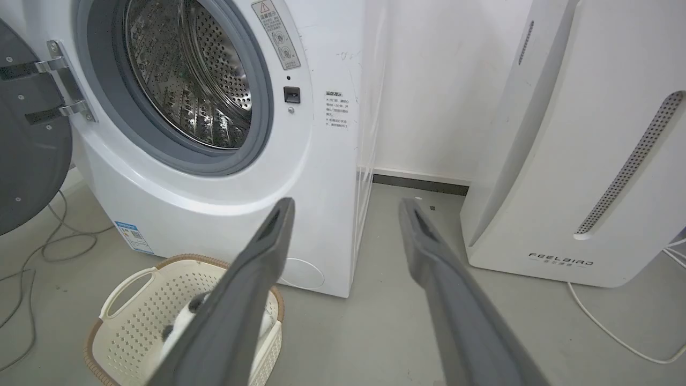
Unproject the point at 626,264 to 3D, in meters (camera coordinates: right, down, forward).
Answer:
(0.653, 0.167, 0.565)

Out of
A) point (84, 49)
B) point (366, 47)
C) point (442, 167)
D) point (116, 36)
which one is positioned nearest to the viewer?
point (366, 47)

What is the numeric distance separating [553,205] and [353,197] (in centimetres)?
41.9

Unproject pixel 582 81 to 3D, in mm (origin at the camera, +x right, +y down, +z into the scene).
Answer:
(371, -168, 386)

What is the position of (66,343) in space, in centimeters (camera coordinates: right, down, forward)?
(-60.4, 33.8, 54.5)

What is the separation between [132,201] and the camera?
57.6 centimetres

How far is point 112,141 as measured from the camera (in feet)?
1.67

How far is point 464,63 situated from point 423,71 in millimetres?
112

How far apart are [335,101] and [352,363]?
504mm

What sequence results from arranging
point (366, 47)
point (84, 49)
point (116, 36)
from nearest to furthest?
1. point (366, 47)
2. point (84, 49)
3. point (116, 36)

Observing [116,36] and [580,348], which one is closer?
[116,36]

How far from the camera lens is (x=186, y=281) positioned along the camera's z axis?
22.73 inches

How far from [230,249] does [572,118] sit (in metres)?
0.70

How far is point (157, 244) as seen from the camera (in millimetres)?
665

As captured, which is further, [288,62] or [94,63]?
[94,63]

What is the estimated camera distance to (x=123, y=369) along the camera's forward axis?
0.45 metres

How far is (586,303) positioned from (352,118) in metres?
0.74

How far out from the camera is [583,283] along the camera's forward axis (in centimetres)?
63.6

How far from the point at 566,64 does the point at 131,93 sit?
76.3cm

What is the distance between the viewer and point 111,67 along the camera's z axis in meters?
0.45

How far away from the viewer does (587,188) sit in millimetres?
478

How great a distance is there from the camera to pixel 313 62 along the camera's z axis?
31.8cm

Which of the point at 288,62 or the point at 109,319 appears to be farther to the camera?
the point at 109,319
